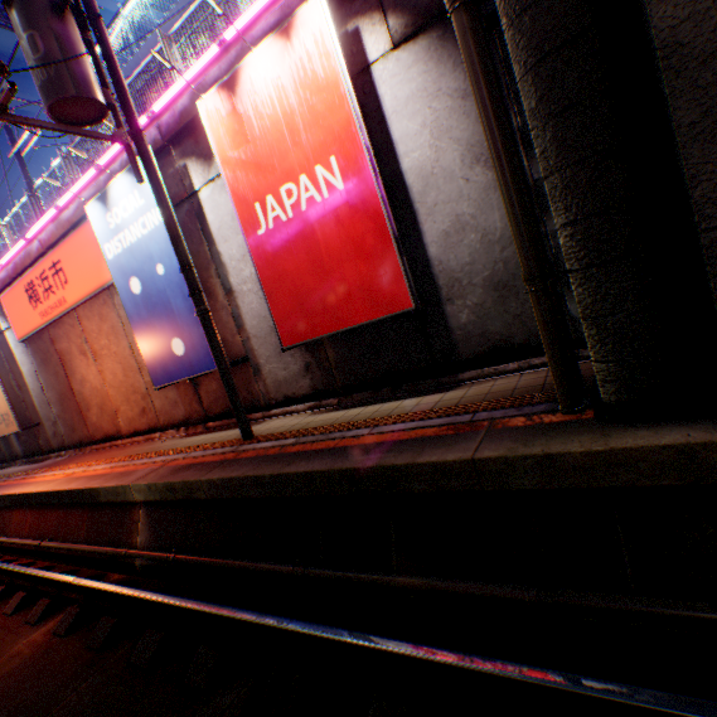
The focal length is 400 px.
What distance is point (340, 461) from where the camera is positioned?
460cm

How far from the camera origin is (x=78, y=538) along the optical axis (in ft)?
26.1

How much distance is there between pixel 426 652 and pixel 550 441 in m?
1.89

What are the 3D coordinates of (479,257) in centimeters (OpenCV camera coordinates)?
(173, -145, 584)

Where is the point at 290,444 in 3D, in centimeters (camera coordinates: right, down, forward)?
(-102, 128, 600)

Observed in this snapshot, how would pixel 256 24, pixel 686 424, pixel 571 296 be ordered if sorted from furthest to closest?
pixel 256 24
pixel 571 296
pixel 686 424

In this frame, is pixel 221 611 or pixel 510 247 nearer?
pixel 221 611

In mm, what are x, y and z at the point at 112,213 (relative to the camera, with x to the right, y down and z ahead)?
(-5255, -3104, 8491)

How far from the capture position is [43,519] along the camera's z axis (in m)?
9.07

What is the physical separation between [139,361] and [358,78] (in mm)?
8512

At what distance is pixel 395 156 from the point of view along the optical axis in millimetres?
6043

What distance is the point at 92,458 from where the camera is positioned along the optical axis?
11.2 meters

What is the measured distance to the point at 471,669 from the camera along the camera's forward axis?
2.65 meters

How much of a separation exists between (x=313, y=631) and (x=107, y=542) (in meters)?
5.87

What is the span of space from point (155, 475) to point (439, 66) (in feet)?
24.9

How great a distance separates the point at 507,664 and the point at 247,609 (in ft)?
9.20

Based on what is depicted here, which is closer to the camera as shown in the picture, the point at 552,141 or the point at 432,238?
the point at 552,141

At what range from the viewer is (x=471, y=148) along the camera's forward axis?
5527 mm

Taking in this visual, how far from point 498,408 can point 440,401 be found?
3.73 feet

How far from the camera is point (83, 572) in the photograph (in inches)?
271

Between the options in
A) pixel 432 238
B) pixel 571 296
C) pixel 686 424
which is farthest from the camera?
pixel 432 238

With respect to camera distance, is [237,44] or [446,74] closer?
[446,74]

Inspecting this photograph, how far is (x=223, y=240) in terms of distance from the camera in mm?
8073
